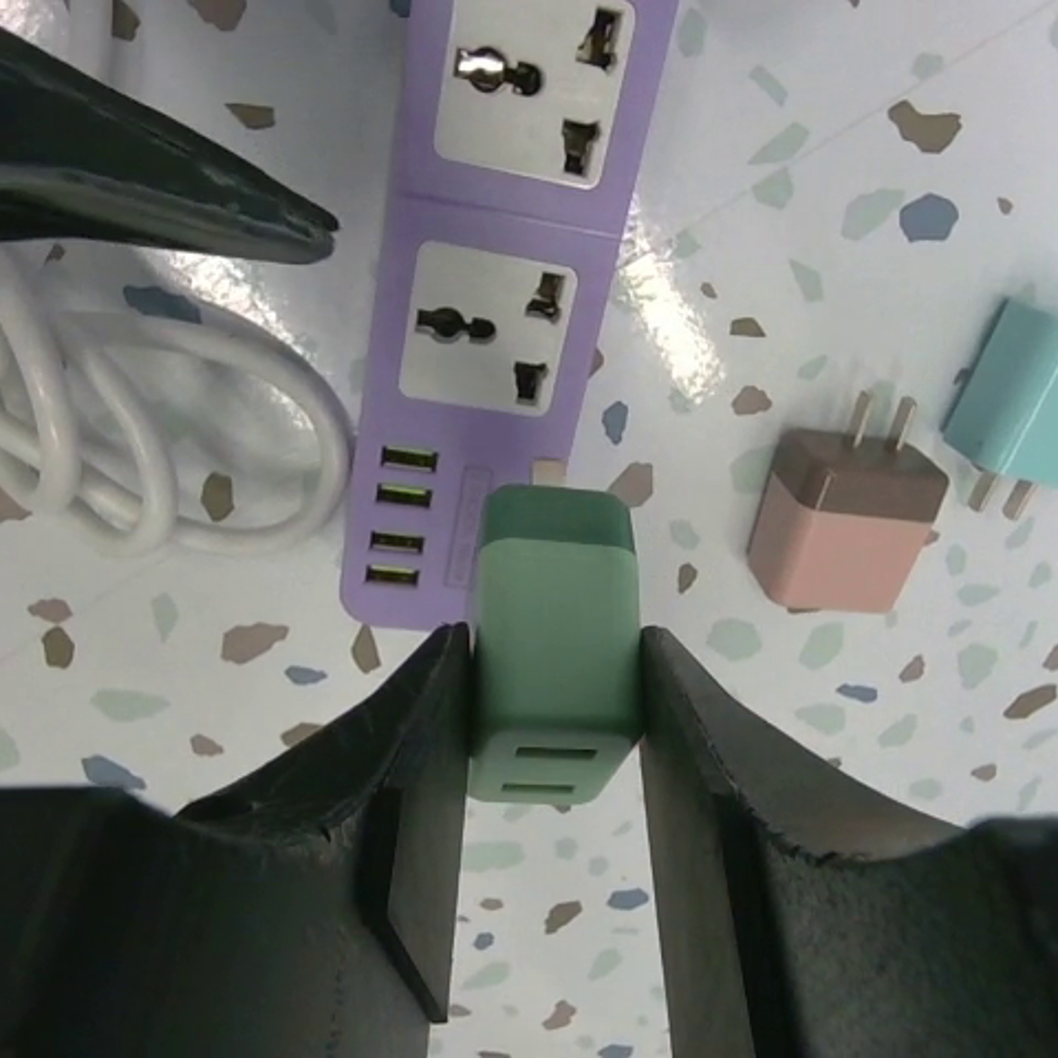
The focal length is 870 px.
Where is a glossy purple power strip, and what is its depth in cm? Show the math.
Position in the image: (450, 203)
Edge pixels: (378, 294), (599, 322)
Size in pixels = √((599 − 378)² + (322 − 294)²) = 223 px
Physical size ≈ 4.7 cm
Depth = focal length × physical size ÷ size in pixels = 870 × 4.7 ÷ 223 = 18.3 cm
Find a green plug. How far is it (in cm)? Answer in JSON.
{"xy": [558, 721], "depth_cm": 12.8}
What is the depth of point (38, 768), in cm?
25.8
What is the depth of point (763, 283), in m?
0.221
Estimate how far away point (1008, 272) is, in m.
0.229
